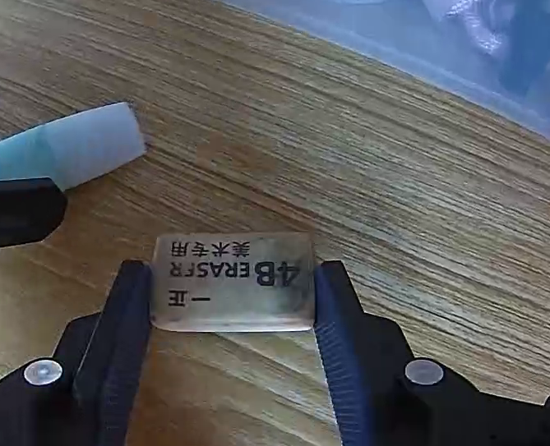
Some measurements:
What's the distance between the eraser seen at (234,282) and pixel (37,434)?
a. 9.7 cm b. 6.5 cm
b
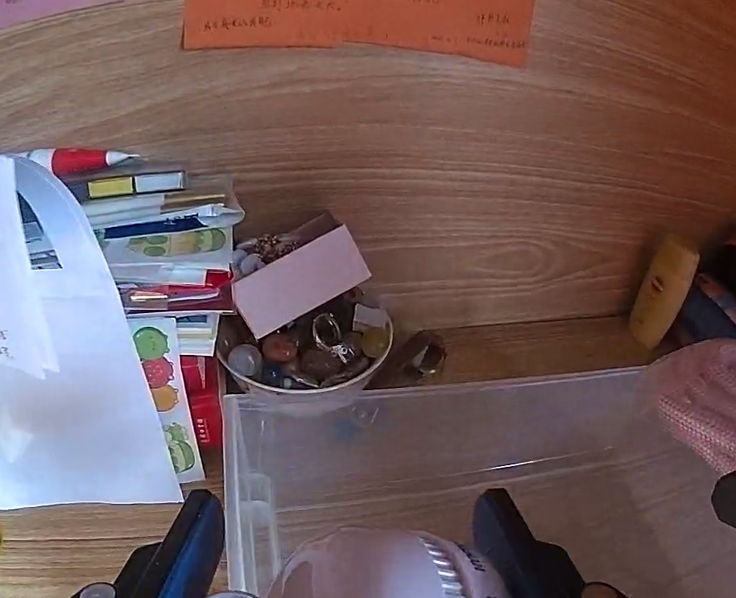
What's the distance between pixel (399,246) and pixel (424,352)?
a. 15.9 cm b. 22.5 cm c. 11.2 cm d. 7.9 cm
d
